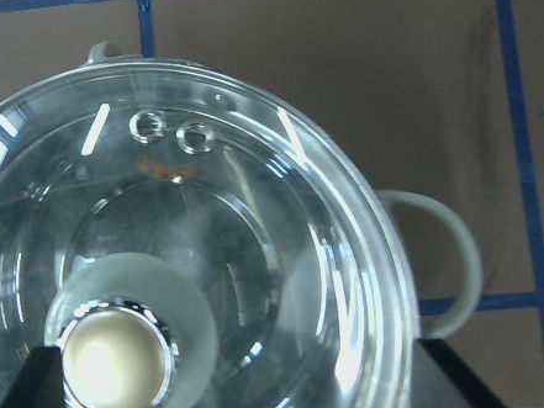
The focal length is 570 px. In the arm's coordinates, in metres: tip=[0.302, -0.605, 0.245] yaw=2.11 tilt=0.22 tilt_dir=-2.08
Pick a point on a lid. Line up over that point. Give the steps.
Lid: pixel (147, 204)
Going straight down, the gripper lands at: (245, 277)
Gap right in the image ~ -0.055 m
Gap up in the image ~ 0.040 m
Image right, in the arm's axes = (cos(yaw), sin(yaw)) = (cos(2.11), sin(2.11)) = (-0.513, 0.858)
Image up, in the arm's axes = (-sin(yaw), cos(yaw)) = (-0.858, -0.513)
Move = gap right * image right + gap up * image up = -0.055 * (-0.513, 0.858) + 0.040 * (-0.858, -0.513) = (-0.006, -0.068) m
Target = tip + move = (0.302, -0.605) + (-0.006, -0.068) = (0.296, -0.673) m
Distance to move = sqrt((-0.006)**2 + (-0.068)**2) = 0.068 m
Lined up before the move (within 0.02 m)? 0.068 >= 0.02, so no
